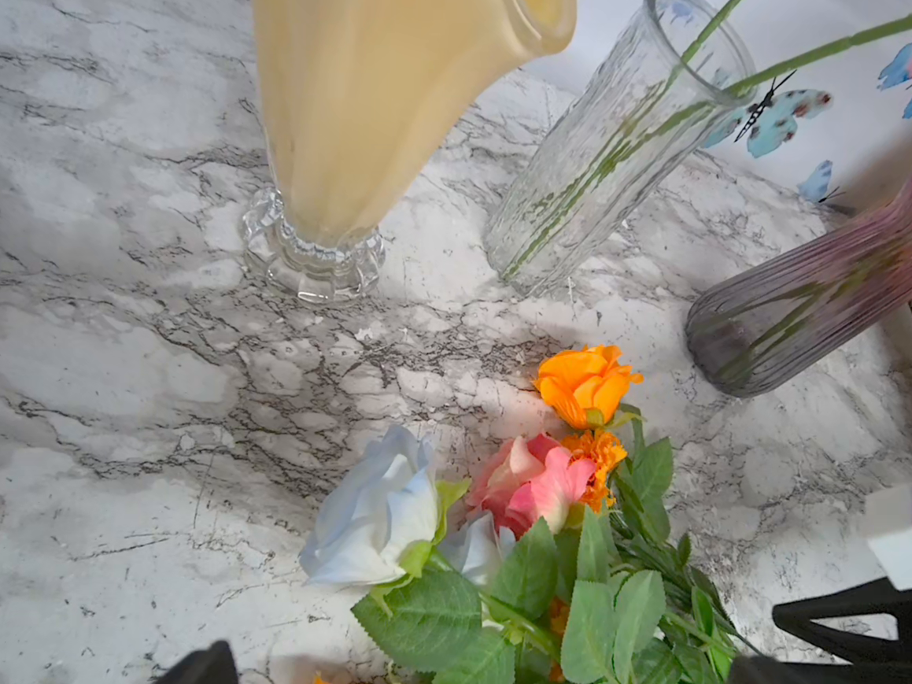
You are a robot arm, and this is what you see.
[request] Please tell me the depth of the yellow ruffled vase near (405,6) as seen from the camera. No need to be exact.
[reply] About 16 cm
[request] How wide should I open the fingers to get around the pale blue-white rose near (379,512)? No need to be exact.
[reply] About 4 cm
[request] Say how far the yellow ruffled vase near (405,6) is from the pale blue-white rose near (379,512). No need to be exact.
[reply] About 17 cm
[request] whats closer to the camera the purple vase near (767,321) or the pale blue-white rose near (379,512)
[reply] The pale blue-white rose
